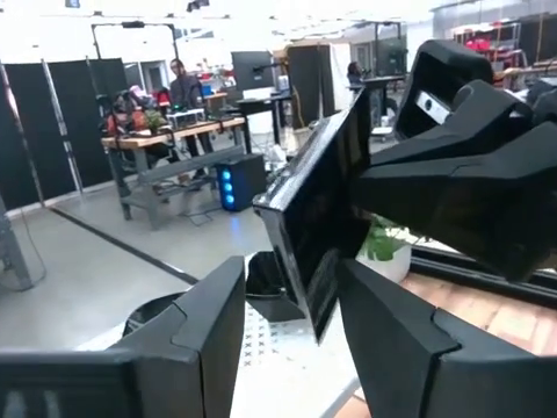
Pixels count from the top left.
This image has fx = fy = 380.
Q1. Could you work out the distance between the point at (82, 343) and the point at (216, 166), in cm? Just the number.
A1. 214.8

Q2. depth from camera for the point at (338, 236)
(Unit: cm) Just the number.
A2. 13.1

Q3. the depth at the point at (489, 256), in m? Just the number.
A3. 0.156

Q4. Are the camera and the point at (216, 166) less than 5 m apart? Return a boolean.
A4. True

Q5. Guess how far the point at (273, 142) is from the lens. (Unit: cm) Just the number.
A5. 467.4

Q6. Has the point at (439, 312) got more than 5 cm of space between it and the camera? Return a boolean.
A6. True

